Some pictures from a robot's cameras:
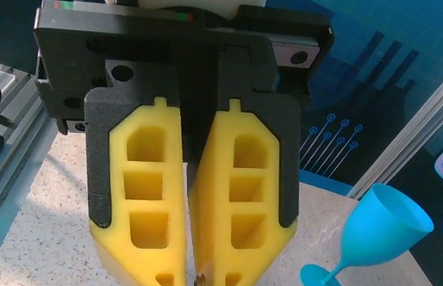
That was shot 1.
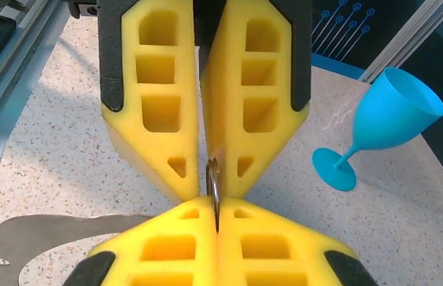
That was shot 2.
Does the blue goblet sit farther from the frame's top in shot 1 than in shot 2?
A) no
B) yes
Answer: B)
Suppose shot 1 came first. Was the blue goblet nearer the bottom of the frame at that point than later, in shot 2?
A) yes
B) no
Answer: A)
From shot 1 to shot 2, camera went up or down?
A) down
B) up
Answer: A)
